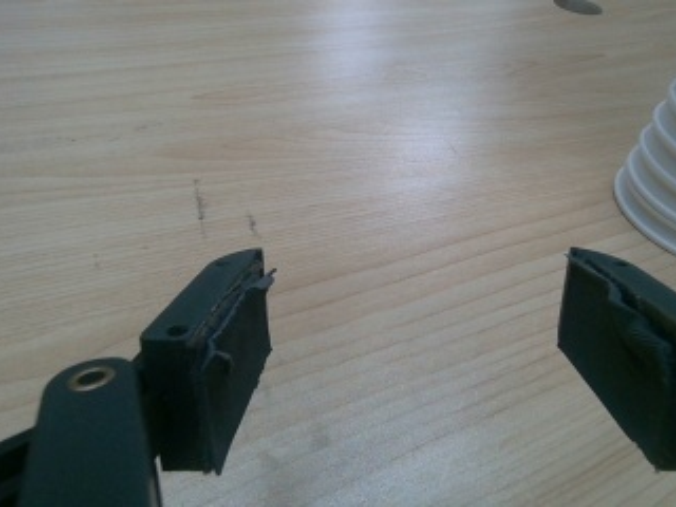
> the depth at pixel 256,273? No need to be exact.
0.09 m
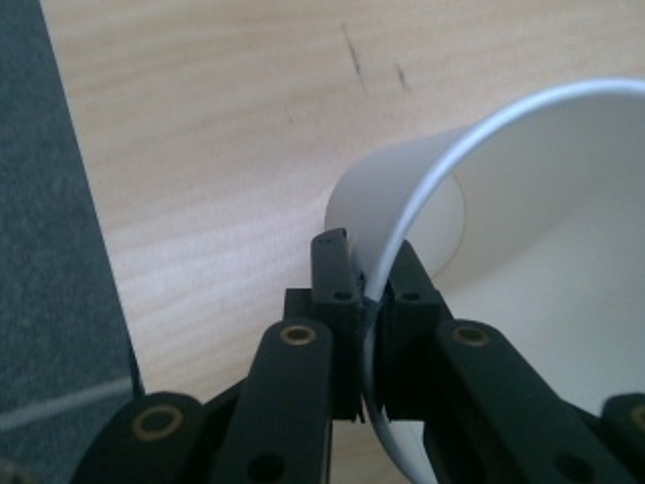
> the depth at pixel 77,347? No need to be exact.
0.78 m
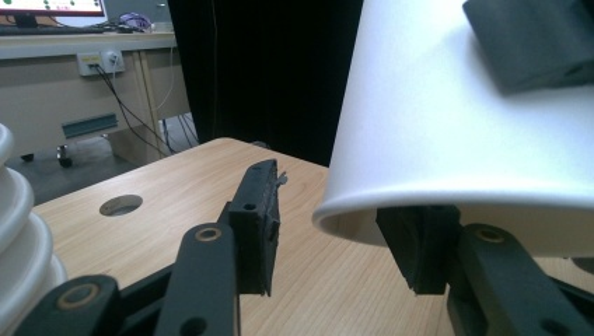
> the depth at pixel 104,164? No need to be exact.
1.73 m
